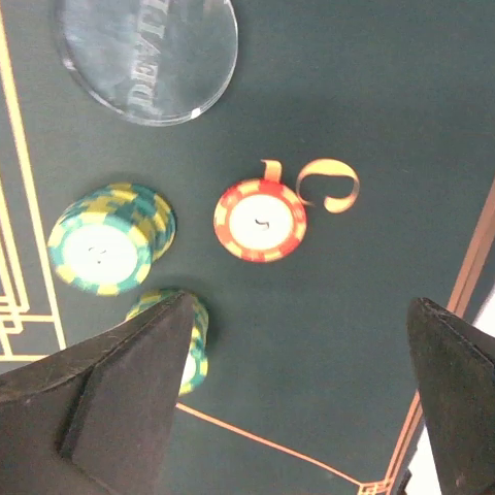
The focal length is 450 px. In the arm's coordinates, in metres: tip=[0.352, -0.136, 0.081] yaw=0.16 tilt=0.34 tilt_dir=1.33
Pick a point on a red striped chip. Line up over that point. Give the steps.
Red striped chip: at (260, 219)
Going straight down, the gripper lands at: (281, 216)
Error right in the picture ≈ -0.010 m
Error up in the picture ≈ -0.001 m
Picture right, in the arm's axes = (cos(yaw), sin(yaw)) = (cos(0.16), sin(0.16)) = (0.987, 0.159)
Picture up, in the arm's axes = (-sin(yaw), cos(yaw)) = (-0.159, 0.987)
Move = error right × picture right + error up × picture up = -0.010 × (0.987, 0.159) + (-0.001) × (-0.159, 0.987) = (-0.010, -0.003) m
Goal = tip + move = (0.352, -0.136) + (-0.010, -0.003) = (0.342, -0.139) m
Length of the move = √((-0.010)² + (-0.003)²) = 0.010 m
Lined up to begin with (within 0.02 m)? 0.010 < 0.02, so yes
